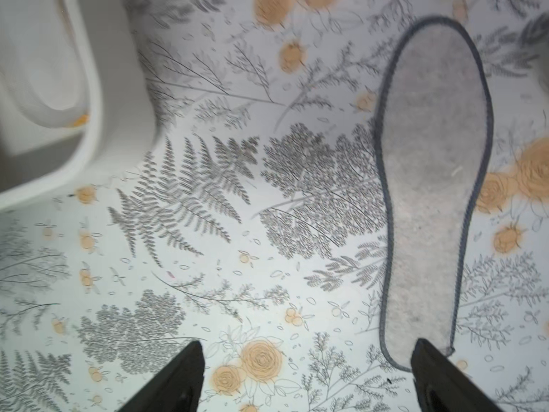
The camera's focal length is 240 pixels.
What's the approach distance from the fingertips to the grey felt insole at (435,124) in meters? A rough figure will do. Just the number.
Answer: 0.14
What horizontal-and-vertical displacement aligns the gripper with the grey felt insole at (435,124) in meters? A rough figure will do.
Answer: right by 0.10; up by 0.06
